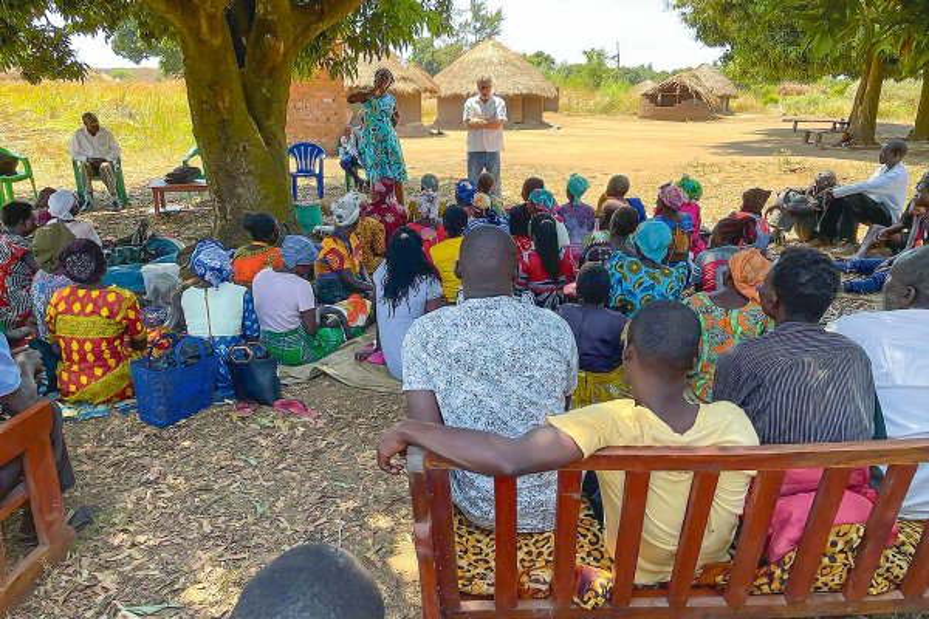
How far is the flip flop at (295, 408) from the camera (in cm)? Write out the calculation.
Edge pixels: (274, 402), (318, 414)
Physical span ≈ 28.8 cm
Span in the image = √((318 − 274)² + (414 − 402)²) = 46 px
Focal length ≈ 710 px
Distance from the camera = focal length × physical span / span in the image = 710 × 28.8 / 46 = 444.5 cm
